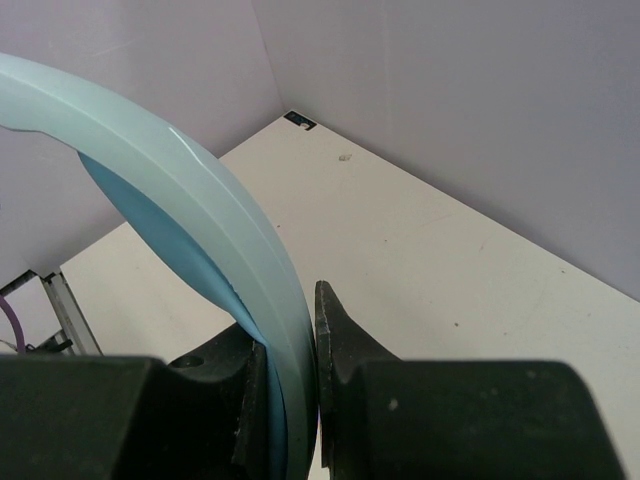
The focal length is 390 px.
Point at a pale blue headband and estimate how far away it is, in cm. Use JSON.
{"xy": [185, 204], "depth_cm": 8.0}
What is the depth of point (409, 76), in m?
0.696
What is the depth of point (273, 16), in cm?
87.0
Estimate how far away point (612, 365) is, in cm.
55.5
